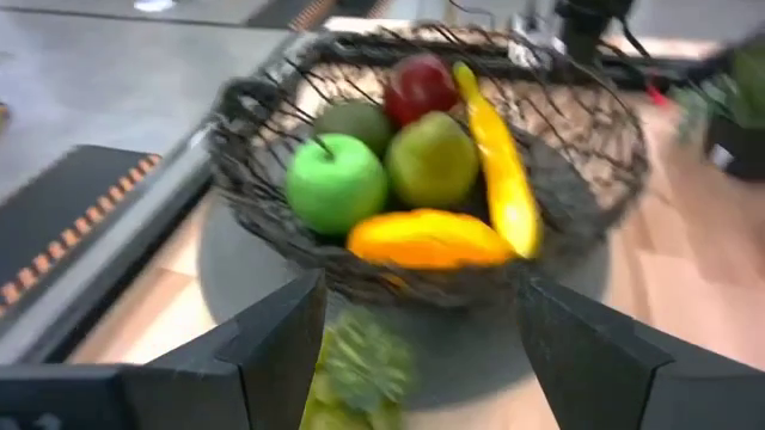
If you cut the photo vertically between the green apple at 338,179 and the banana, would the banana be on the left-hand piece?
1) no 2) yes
1) no
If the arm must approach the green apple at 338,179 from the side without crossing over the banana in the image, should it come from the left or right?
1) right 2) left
2) left
